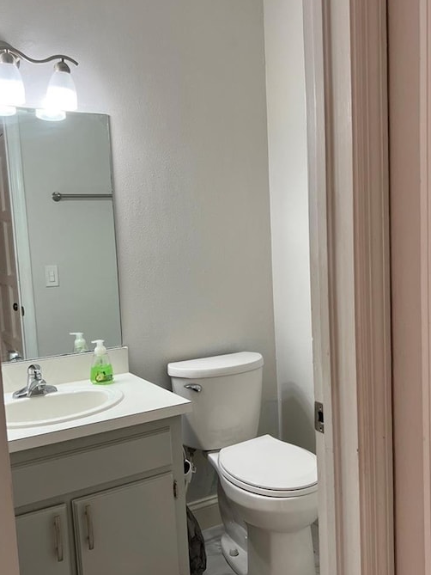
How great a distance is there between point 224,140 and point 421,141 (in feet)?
5.14

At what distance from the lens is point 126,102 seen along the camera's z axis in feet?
6.97

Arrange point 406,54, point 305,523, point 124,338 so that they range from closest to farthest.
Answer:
point 406,54
point 305,523
point 124,338

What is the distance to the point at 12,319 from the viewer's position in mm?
1935

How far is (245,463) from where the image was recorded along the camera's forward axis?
6.40 ft

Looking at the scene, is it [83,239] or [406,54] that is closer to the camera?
[406,54]

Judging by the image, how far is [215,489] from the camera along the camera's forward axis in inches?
96.3

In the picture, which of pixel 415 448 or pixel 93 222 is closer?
pixel 415 448

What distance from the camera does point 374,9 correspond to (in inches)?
35.8

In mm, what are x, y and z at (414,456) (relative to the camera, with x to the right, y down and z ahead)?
(342, 291, 949)

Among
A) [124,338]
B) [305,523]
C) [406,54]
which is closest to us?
[406,54]

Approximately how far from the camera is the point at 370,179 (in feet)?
3.04

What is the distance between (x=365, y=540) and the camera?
966mm

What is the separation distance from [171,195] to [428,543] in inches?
64.4

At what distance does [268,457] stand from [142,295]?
0.78 meters

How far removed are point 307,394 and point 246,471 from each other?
60 centimetres

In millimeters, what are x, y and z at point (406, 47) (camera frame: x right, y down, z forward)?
(307, -385, 907)

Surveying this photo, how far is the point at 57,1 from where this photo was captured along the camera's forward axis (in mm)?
1977

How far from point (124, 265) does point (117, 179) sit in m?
0.33

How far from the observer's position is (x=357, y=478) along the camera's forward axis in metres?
0.96

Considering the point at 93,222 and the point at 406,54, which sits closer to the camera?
the point at 406,54

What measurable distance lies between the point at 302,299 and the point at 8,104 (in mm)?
1358

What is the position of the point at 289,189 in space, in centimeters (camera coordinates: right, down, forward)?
(32, -42, 239)
